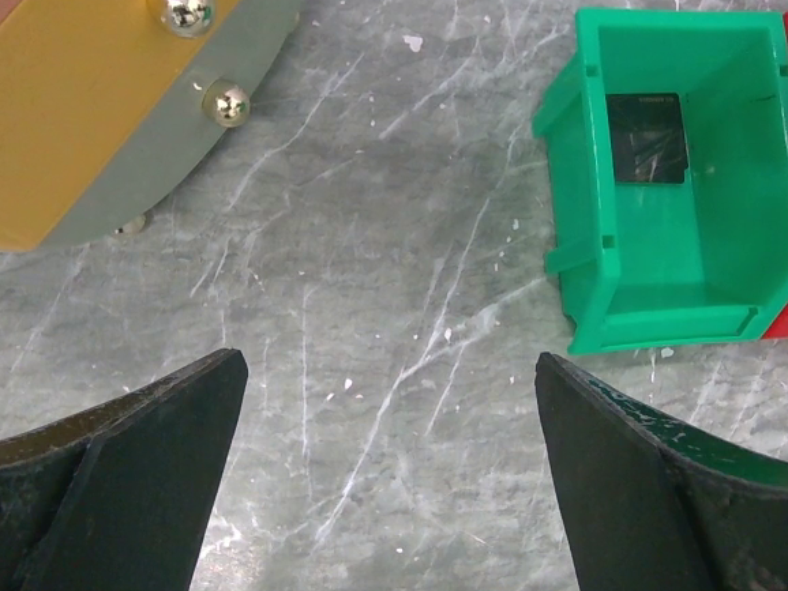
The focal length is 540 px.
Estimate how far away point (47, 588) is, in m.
0.068
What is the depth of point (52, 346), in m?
0.301
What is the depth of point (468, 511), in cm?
31.9
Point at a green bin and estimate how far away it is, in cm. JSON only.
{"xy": [694, 260], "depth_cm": 35.0}
